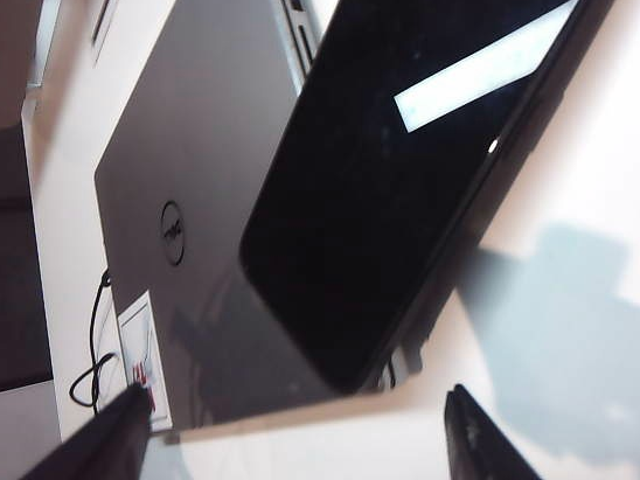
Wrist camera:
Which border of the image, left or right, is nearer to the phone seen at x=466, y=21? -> right
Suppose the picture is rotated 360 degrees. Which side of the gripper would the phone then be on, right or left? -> right
